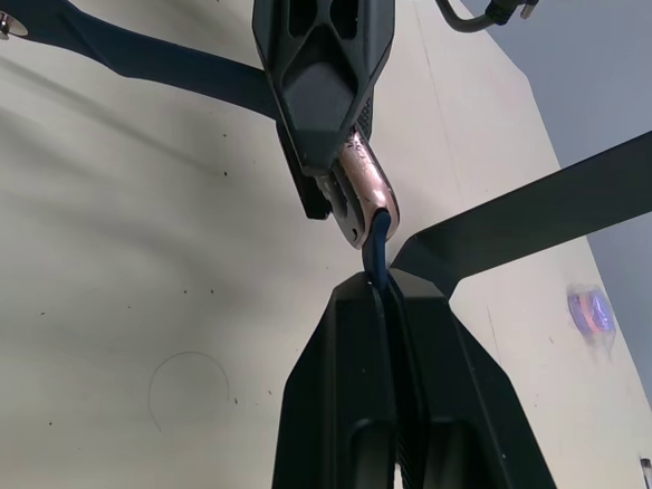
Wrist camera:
1. Find the real distance, not the image one, between the point at (376, 173) and the point at (605, 339). Report lengths in centimeters. Just the number.
50.5
2. Quick one: depth of the point at (181, 8), in centimeters? Just the number.
20.7
3. Of the point at (221, 287) and the point at (10, 365), which has the smaller depth?
point at (10, 365)
4. Quick sanity check: the point at (368, 152) more than 20 cm out from the camera?
No
5. Say the depth of the point at (376, 173). Report lengths in centimeters. Just the number.
9.5
